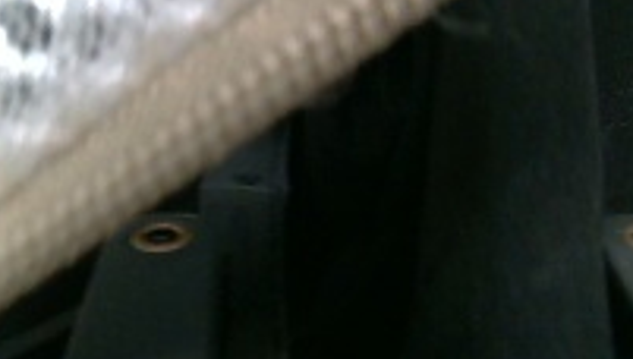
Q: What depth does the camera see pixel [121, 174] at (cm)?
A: 5.6 centimeters.
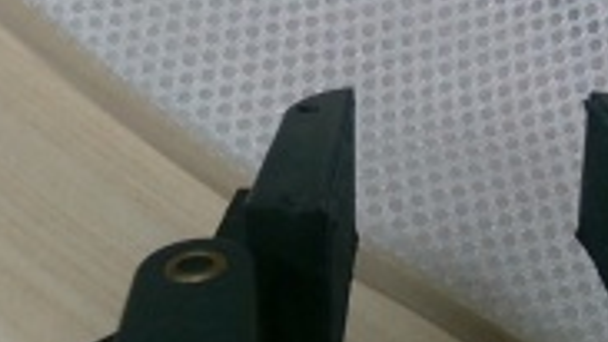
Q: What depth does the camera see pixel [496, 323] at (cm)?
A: 13.6 centimeters.
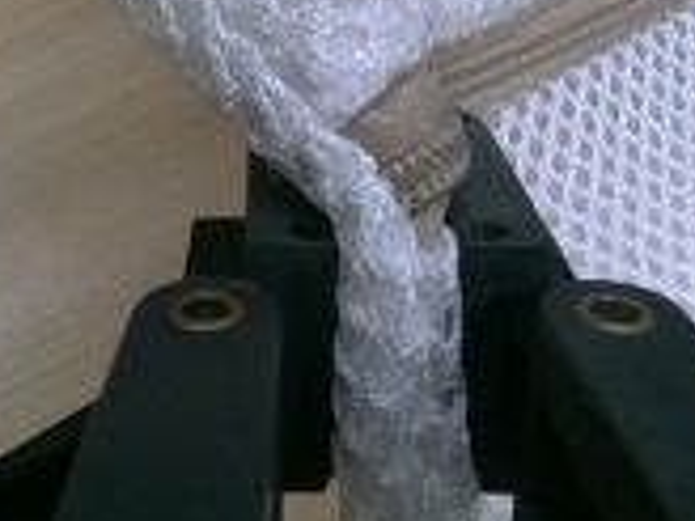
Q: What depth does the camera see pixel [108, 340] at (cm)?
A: 14.4 centimeters.
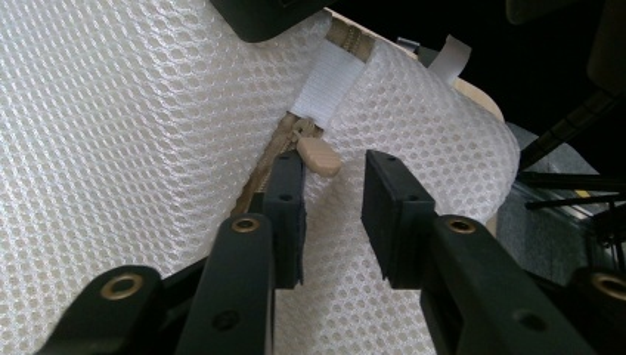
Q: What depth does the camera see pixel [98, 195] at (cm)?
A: 13.3 centimeters.
